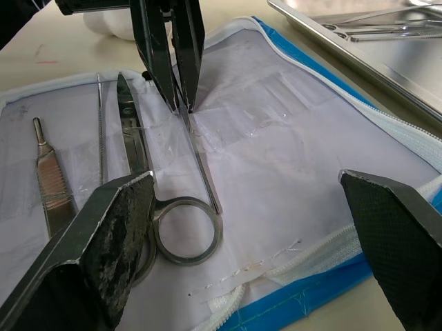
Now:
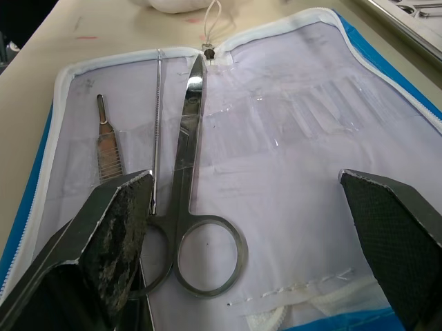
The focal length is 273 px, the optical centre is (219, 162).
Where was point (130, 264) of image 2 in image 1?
on the gripper
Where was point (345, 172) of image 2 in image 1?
on the gripper
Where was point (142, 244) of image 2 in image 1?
on the gripper
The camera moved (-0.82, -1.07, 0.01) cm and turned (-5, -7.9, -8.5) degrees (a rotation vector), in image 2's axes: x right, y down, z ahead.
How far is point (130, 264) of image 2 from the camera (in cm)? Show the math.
Match in image 1: it moves with the camera, so can't triangulate
Estimated depth ≈ 7.5 cm
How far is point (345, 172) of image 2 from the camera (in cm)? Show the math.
Match in image 1: it moves with the camera, so can't triangulate
Estimated depth ≈ 9.9 cm
